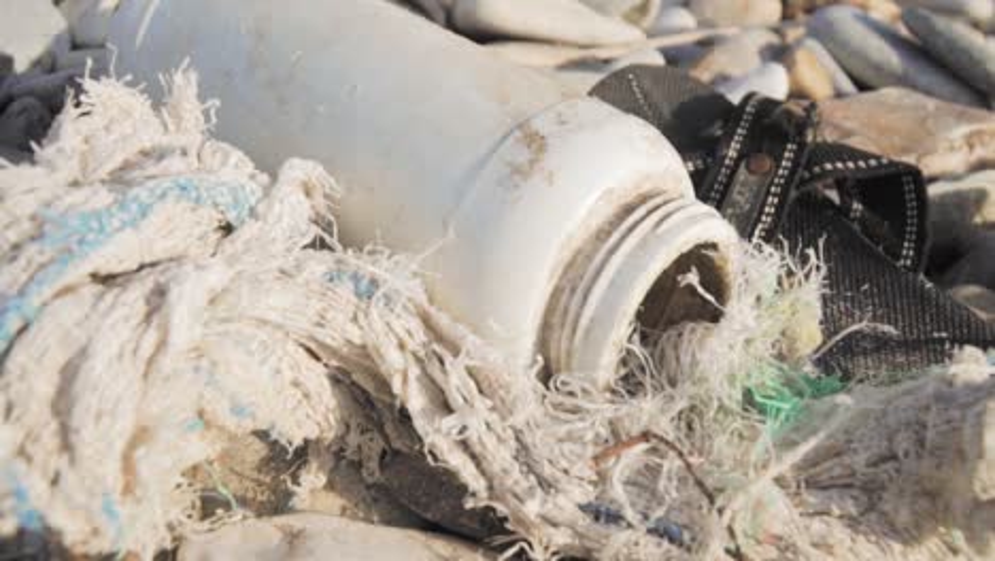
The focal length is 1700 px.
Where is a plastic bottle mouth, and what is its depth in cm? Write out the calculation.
Pixel: (636, 283)
Endpoints: (547, 358), (717, 215)
Span in the image = √((717 − 547)² + (358 − 215)²) = 222 px
True span ≈ 5.3 cm
Depth = focal length × true span / span in the image = 1700 × 5.3 / 222 = 40.6 cm
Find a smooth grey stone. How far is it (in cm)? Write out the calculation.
Pixel: (736, 56)
Endpoints: (692, 75), (779, 37)
Span in the image = √((779 − 692)² + (75 − 37)²) = 95 px
True span ≈ 3.7 cm
Depth = focal length × true span / span in the image = 1700 × 3.7 / 95 = 66.2 cm
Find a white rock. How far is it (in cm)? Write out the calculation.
Pixel: (757, 83)
Endpoints: (715, 88), (787, 77)
Span in the image = √((787 − 715)² + (88 − 77)²) = 73 px
True span ≈ 2.7 cm
Depth = focal length × true span / span in the image = 1700 × 2.7 / 73 = 62.9 cm
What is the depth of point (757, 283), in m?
0.433
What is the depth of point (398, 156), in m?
0.412
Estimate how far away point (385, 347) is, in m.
0.399
